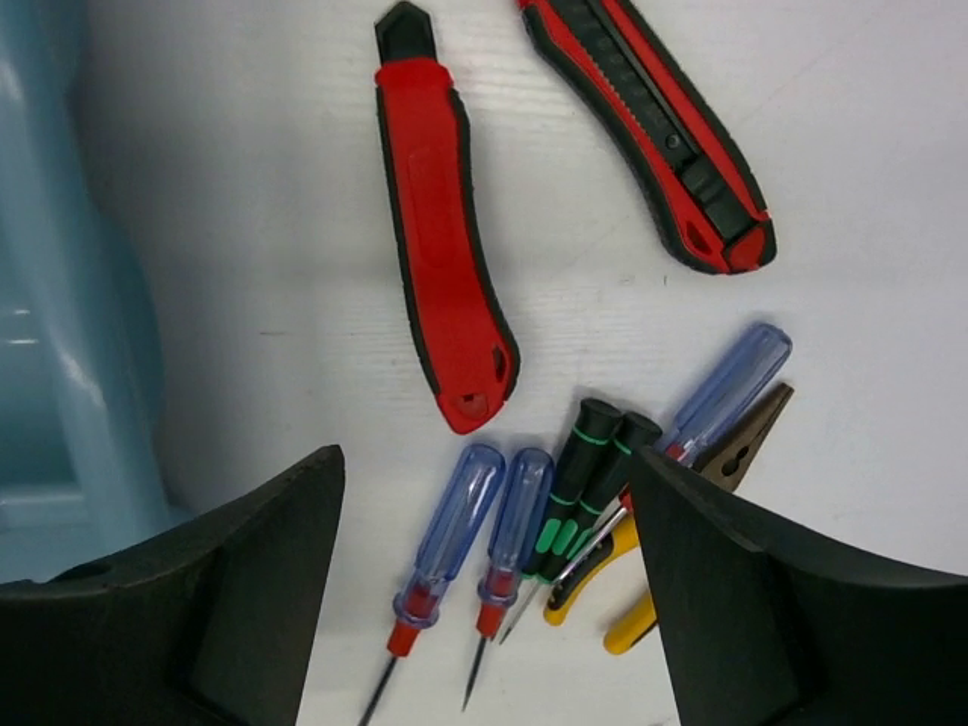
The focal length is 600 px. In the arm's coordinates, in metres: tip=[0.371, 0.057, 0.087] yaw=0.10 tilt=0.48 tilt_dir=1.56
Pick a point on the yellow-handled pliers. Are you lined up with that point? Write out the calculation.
Yellow-handled pliers: at (723, 465)
Where the gripper would land: (471, 347)
Gap right in the picture ≈ 0.116 m
Gap up in the picture ≈ -0.066 m
Picture right, in the arm's axes = (cos(yaw), sin(yaw)) = (cos(0.10), sin(0.10)) = (0.995, 0.100)
Picture up, in the arm's axes = (-sin(yaw), cos(yaw)) = (-0.100, 0.995)
Move = gap right × picture right + gap up × picture up = 0.116 × (0.995, 0.100) + (-0.066) × (-0.100, 0.995) = (0.122, -0.054) m
Goal = tip + move = (0.371, 0.057) + (0.122, -0.054) = (0.493, 0.003) m
Length of the move = √(0.122² + (-0.054)²) = 0.133 m
Lined up (within 0.02 m)? 0.133 ≥ 0.02, so no
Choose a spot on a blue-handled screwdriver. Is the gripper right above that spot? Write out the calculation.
Blue-handled screwdriver: at (478, 475)
Where the gripper would land: (471, 347)
Gap right in the picture ≈ 0.003 m
Gap up in the picture ≈ -0.064 m
Picture right, in the arm's axes = (cos(yaw), sin(yaw)) = (cos(0.10), sin(0.10)) = (0.995, 0.100)
Picture up, in the arm's axes = (-sin(yaw), cos(yaw)) = (-0.100, 0.995)
Move = gap right × picture right + gap up × picture up = 0.003 × (0.995, 0.100) + (-0.064) × (-0.100, 0.995) = (0.009, -0.063) m
Goal = tip + move = (0.371, 0.057) + (0.009, -0.063) = (0.380, -0.006) m
Length of the move = √(0.009² + (-0.063)²) = 0.064 m
Lined up (within 0.02 m)? 0.064 ≥ 0.02, so no
